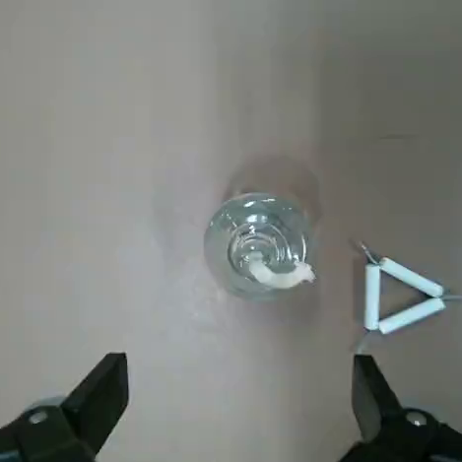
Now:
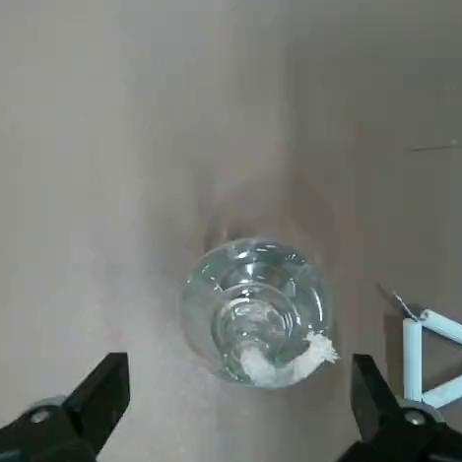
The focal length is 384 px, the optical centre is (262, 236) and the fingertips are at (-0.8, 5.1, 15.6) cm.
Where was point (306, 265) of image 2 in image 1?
[297, 215]
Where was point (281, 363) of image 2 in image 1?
[276, 272]
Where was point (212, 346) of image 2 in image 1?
[228, 266]
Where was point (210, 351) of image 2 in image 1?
[225, 271]
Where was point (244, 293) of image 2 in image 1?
[251, 228]
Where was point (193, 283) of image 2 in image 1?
[214, 226]
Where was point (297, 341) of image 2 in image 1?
[287, 265]
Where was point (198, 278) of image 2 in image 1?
[218, 222]
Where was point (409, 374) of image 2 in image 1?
[369, 306]
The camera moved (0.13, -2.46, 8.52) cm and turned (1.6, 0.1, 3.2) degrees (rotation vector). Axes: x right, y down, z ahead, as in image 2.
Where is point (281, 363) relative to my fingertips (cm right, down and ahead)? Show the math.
Match in image 1: (276, 272)
Lens distortion: small
With the camera's turn undone = (276, 272) rotated by (-1.6, -0.1, -3.2) degrees = (278, 282)
Parallax in y = 282 - 363 = -81 px
Pixels from centre = 282 - 236 = 46 px
Depth = (focal length × move down - pixels from centre × move ahead) / parallax = (384 × (-2.46) - 46 × 8.52) / (-81) = (-944.64 - 391.92) / (-81) = -1336.56 / (-81) = 16.5 cm
Right of the camera = (x - centre x) × depth / focal length = (281 - 262) × 16.5 / 384 = 0.8 cm
Down from the camera = (y - centre y) × depth / focal length = (363 - 236) × 16.5 / 384 = 5.5 cm
Offset = (right, down, depth) - fingertips = (0.8, 5.5, 16.5) - (-0.8, 5.1, 15.6) = (1.6, 0.4, 0.9) cm
Would closing now pinch that exact spot? maybe
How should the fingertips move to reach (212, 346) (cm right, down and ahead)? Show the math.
Match in image 1: (228, 266)
Lens distortion: small
With the camera's turn undone = (228, 266) rotated by (-1.6, -0.1, -3.2) degrees = (229, 279)
Parallax in y = 279 - 346 = -67 px
Pixels from centre = 279 - 236 = 43 px
Depth = (focal length × move down - pixels from centre × move ahead) / parallax = (384 × (-2.46) - 43 × 8.52) / (-67) = (-944.64 - 366.36) / (-67) = -1311 / (-67) = 19.6 cm
Right of the camera = (x - centre x) × depth / focal length = (212 - 262) × 19.6 / 384 = -2.6 cm
Down from the camera = (y - centre y) × depth / focal length = (346 - 236) × 19.6 / 384 = 5.6 cm
Offset = (right, down, depth) - fingertips = (-2.6, 5.6, 19.6) - (-0.8, 5.1, 15.6) = (-1.8, 0.5, 4.0) cm
Would closing now pinch that exact spot? no
